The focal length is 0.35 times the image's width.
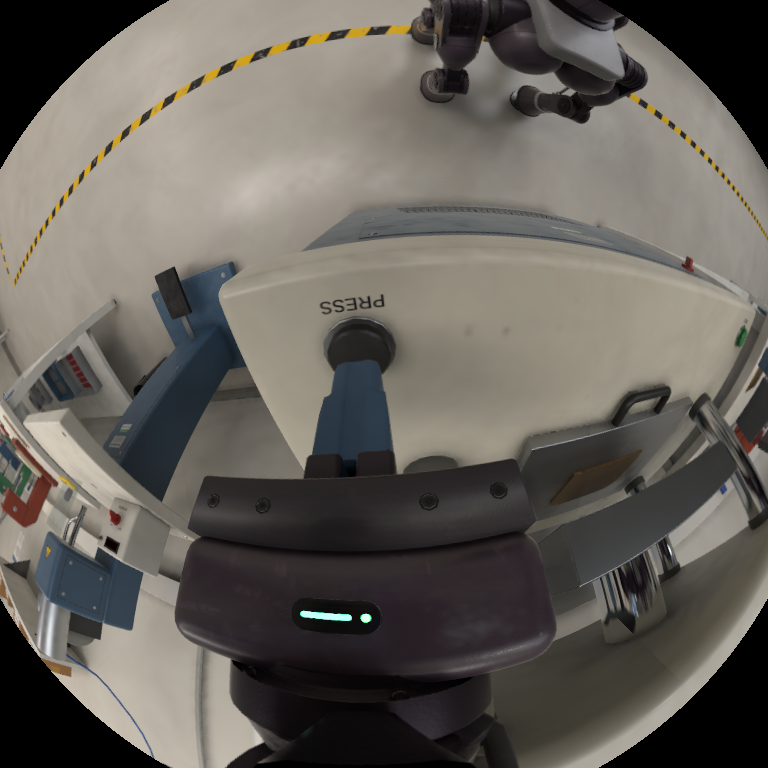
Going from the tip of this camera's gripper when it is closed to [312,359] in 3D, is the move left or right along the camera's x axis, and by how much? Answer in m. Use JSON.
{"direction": "left", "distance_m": 0.038}

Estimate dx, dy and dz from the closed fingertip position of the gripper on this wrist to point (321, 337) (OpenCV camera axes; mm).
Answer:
(-30, -33, 33)

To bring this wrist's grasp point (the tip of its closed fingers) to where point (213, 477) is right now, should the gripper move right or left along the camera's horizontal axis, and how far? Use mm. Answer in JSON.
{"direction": "left", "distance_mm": 43}

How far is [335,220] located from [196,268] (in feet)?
2.103

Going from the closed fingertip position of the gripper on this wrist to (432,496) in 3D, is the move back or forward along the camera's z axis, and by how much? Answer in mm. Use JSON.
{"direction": "back", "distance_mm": 72}

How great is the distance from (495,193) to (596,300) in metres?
0.911

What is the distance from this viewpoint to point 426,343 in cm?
17.0

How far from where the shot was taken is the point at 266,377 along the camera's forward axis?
183mm

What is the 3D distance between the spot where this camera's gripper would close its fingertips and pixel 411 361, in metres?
0.059

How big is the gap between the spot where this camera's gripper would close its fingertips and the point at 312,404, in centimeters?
8.6

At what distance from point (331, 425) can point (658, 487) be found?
0.327 meters

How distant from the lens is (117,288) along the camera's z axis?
0.830 meters

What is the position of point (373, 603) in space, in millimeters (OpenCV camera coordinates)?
(-2, 44, 40)

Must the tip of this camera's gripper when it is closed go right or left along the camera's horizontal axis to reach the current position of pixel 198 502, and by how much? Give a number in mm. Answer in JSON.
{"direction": "left", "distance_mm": 45}

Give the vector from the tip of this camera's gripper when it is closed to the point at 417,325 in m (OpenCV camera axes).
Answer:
(0.031, -0.040, 0.030)

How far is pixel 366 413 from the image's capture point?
92mm

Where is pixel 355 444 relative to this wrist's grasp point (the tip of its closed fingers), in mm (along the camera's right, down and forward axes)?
(1, 16, -48)

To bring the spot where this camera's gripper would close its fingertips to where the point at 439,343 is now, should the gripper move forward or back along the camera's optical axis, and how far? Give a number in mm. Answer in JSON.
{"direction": "forward", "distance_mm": 39}

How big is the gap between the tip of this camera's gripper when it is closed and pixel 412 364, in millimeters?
60

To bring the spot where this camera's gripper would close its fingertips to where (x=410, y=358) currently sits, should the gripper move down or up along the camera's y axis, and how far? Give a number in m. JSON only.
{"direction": "up", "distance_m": 0.021}
